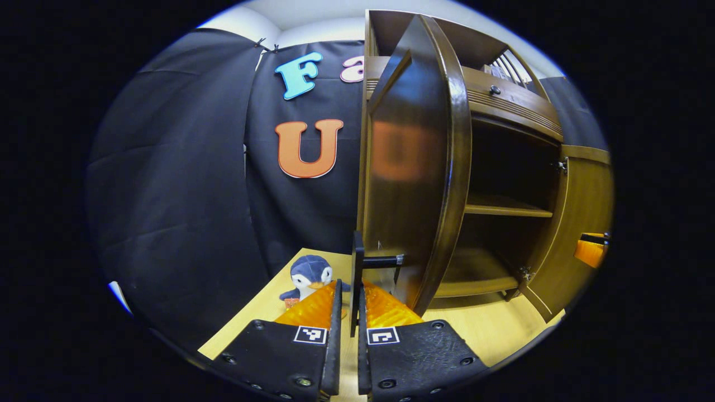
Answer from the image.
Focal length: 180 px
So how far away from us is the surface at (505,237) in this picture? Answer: approx. 51.7 centimetres
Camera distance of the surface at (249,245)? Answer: approx. 69.6 centimetres
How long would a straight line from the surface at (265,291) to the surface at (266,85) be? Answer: approx. 97.7 centimetres
